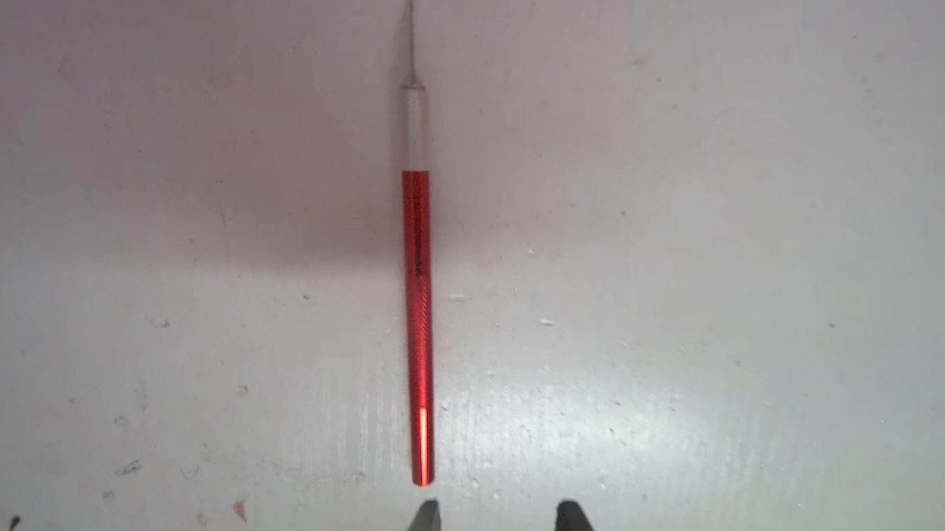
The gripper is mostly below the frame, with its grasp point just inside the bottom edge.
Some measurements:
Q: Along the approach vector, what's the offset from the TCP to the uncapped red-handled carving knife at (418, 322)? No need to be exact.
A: Around 5 centimeters
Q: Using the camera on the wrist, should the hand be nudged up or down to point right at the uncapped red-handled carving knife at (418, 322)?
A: Up
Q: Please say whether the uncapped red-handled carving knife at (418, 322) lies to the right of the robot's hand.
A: No
